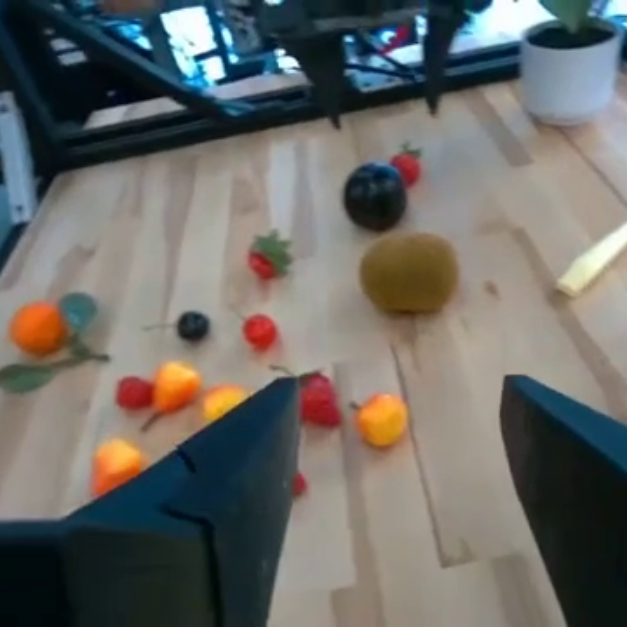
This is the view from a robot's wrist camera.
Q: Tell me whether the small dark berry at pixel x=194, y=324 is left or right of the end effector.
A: left
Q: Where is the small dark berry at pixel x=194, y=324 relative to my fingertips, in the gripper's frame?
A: 13.6 cm left, then 10.5 cm down, then 30.0 cm forward
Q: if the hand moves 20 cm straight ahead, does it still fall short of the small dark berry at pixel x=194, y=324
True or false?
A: true
